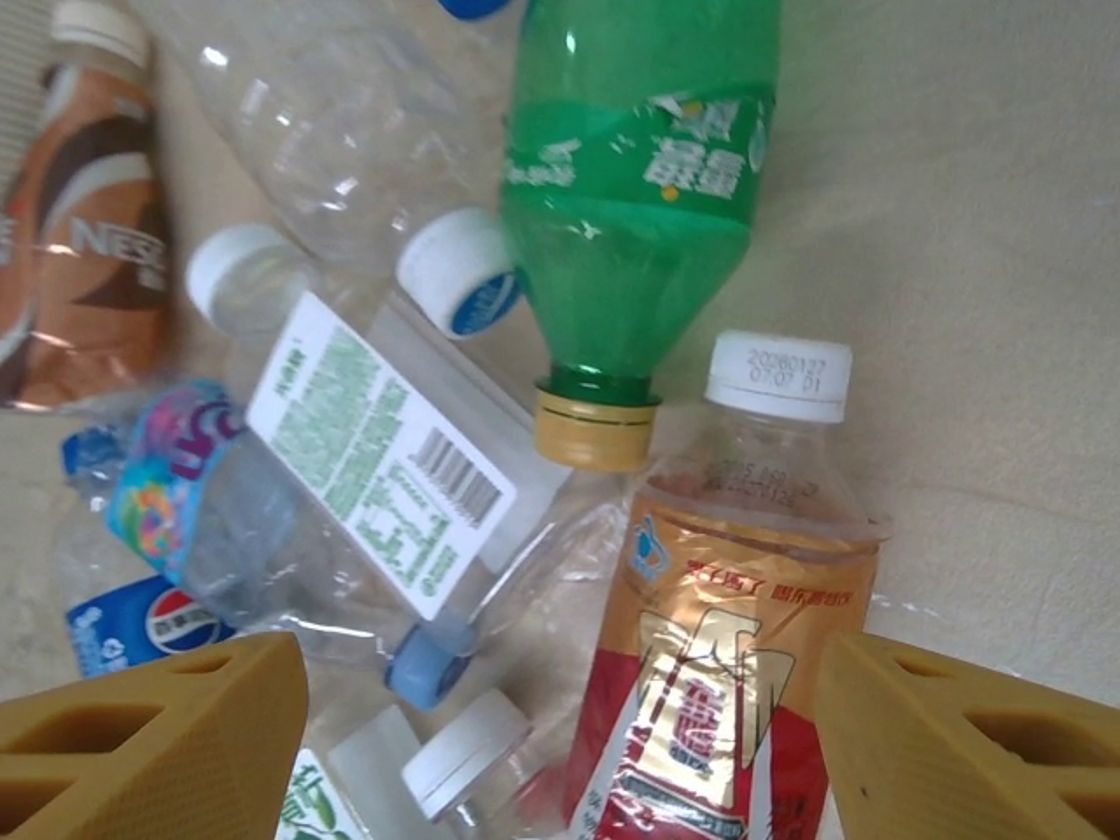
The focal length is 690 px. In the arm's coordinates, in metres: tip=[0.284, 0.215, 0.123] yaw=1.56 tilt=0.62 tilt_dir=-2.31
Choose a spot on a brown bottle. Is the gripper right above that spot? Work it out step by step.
Brown bottle: pixel (83, 223)
Where the gripper would land: (686, 565)
Error right in the picture: about -0.242 m
Error up in the picture: about 0.094 m
Picture right, in the arm's axes = (cos(yaw), sin(yaw)) = (cos(1.56), sin(1.56)) = (0.011, 1.000)
Picture up, in the arm's axes = (-sin(yaw), cos(yaw)) = (-1.000, 0.011)
Move = error right * picture right + error up * picture up = -0.242 * (0.011, 1.000) + 0.094 * (-1.000, 0.011) = (-0.097, -0.241) m
New position = tip + move = (0.284, 0.215) + (-0.097, -0.241) = (0.187, -0.026) m
Length of the move = sqrt((-0.097)^2 + (-0.241)^2) = 0.260 m
Lined up (within 0.02 m)? 0.260 >= 0.02, so no
